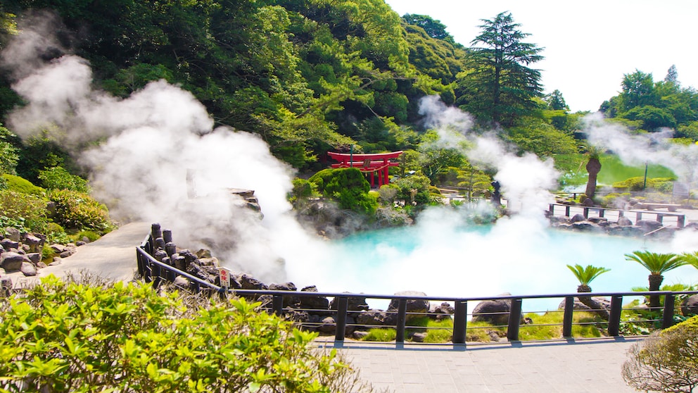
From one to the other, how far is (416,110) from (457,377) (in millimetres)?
33344

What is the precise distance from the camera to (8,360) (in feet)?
7.95

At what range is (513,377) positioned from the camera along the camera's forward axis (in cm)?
527

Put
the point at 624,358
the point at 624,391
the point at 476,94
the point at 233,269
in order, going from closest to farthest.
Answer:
the point at 624,391 → the point at 624,358 → the point at 233,269 → the point at 476,94

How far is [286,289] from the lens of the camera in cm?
833

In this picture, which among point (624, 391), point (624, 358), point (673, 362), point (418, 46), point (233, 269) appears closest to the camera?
point (673, 362)

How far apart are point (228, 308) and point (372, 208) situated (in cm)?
1660

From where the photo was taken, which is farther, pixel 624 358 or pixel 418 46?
pixel 418 46

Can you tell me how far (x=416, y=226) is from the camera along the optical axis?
21.4 meters

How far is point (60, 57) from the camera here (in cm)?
1844

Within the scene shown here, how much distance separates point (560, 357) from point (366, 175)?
21.2 meters

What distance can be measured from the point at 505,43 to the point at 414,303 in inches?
1285

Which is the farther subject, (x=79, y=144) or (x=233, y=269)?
(x=79, y=144)

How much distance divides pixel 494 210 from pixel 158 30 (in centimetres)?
1731

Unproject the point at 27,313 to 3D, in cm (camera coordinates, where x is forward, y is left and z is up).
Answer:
(281, 193, -70)

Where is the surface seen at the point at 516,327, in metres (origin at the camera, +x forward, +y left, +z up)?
(6.33, -2.28, -1.77)

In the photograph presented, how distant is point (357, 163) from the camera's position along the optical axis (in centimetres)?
2434

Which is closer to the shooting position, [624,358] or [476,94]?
[624,358]

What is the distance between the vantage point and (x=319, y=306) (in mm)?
7934

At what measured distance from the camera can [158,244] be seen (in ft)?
31.8

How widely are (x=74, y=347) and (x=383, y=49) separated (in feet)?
112

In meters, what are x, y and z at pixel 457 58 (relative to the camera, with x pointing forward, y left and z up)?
(49.28, -11.40, 14.52)

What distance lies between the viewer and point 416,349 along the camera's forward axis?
19.6 ft
